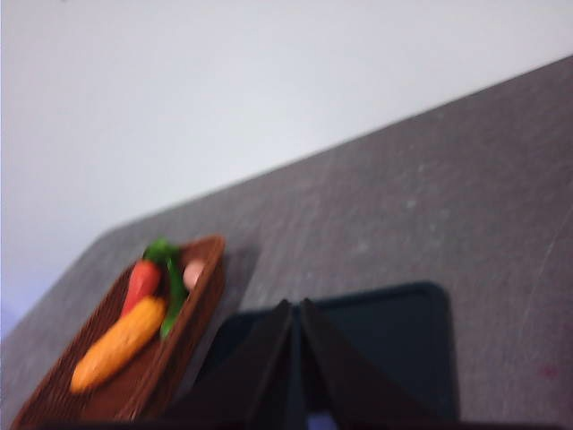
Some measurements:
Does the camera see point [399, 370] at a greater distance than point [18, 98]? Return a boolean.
False
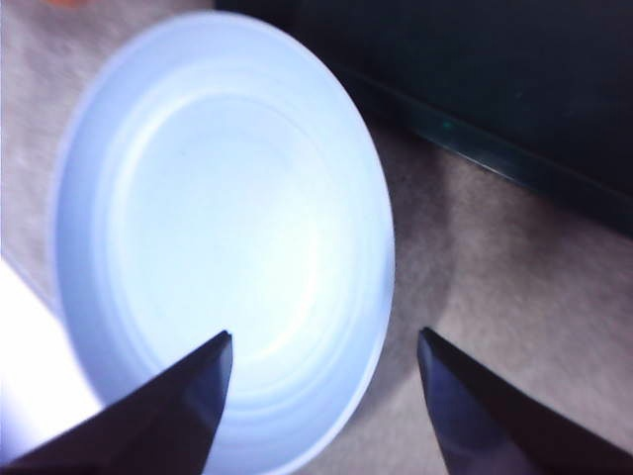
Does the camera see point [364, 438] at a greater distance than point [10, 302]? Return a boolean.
False
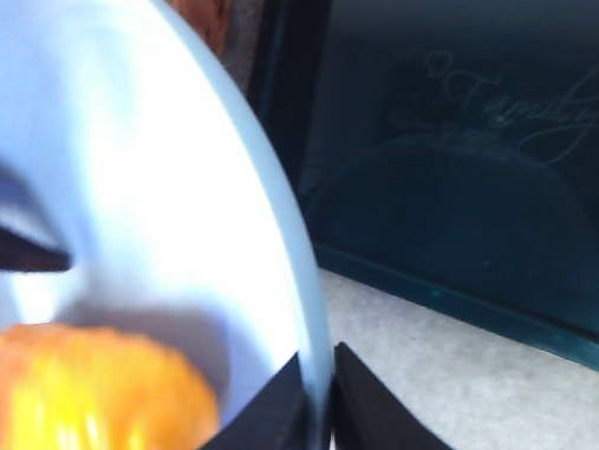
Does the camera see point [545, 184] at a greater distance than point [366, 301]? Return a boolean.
False
